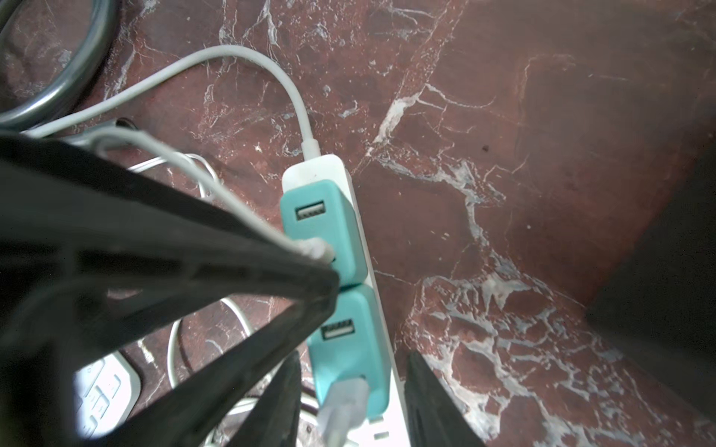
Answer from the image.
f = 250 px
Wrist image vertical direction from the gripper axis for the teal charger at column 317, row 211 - up
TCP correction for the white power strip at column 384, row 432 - right 1 inch / down 2 inches
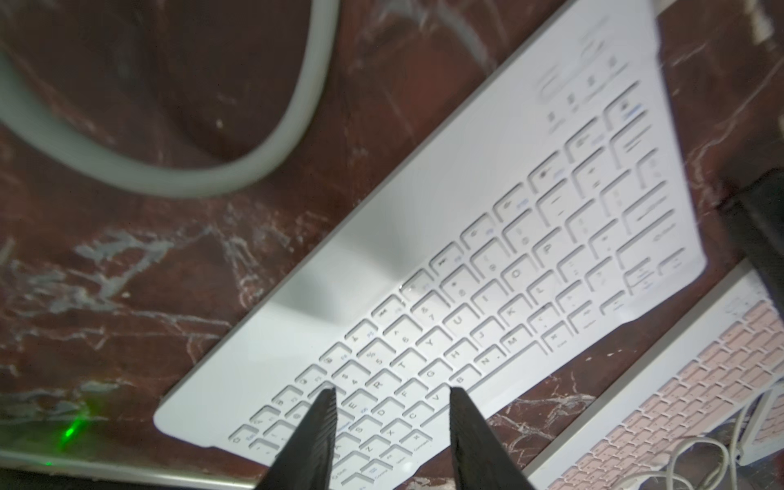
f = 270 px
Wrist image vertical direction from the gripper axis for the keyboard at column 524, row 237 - up
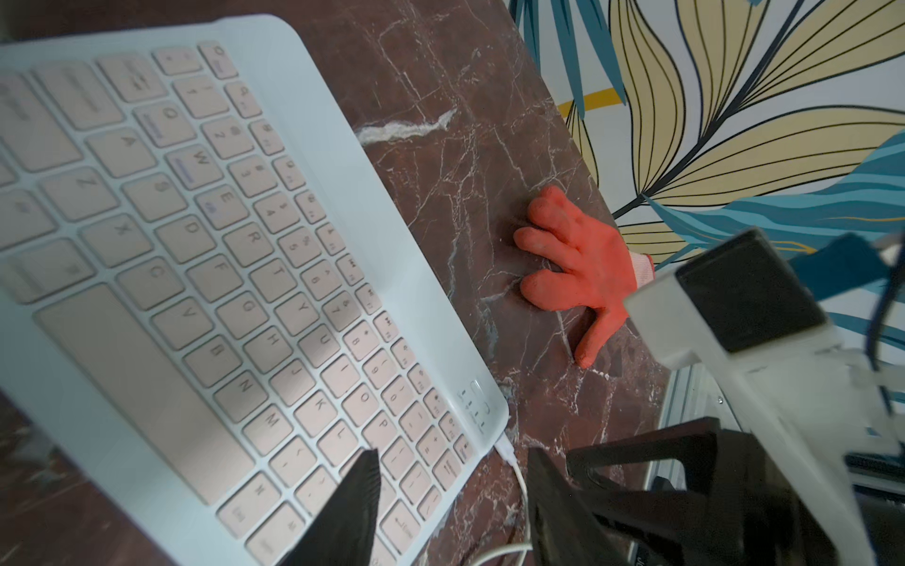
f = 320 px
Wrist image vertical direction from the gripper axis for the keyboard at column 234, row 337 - up
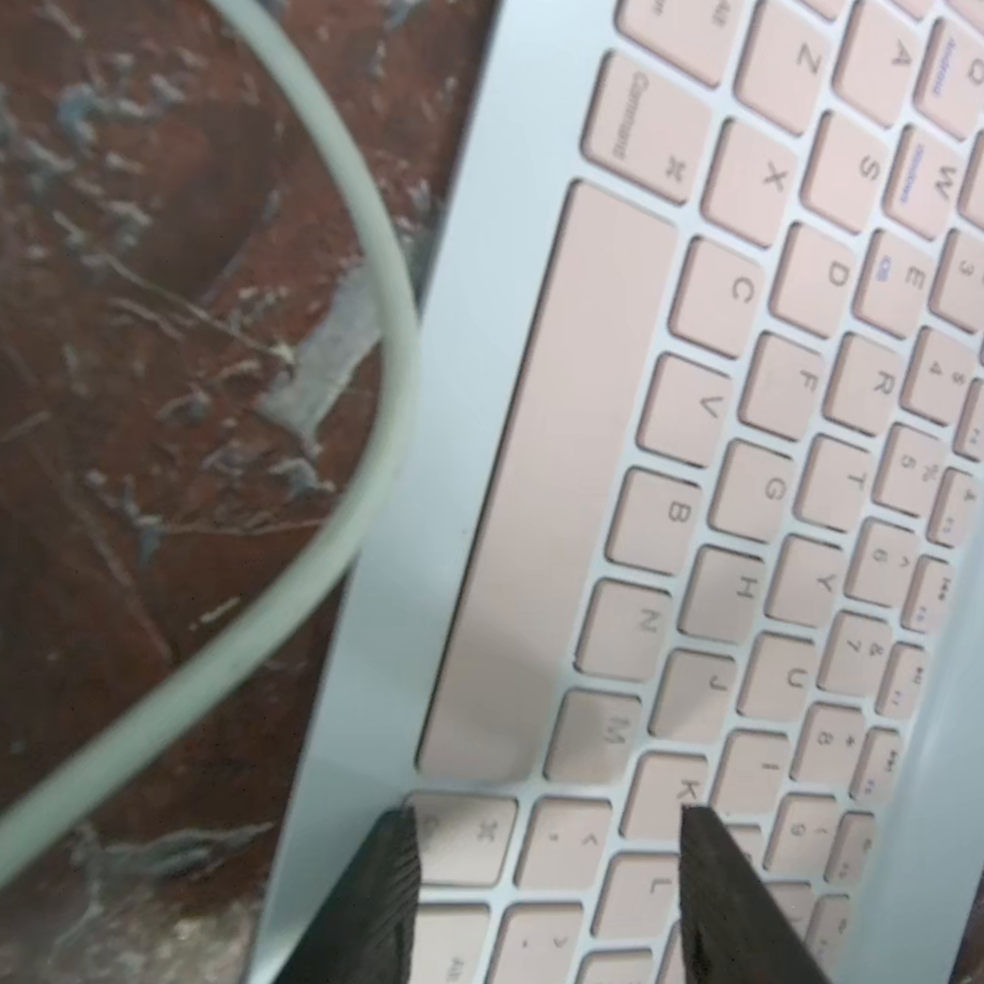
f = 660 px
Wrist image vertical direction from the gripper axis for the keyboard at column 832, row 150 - up
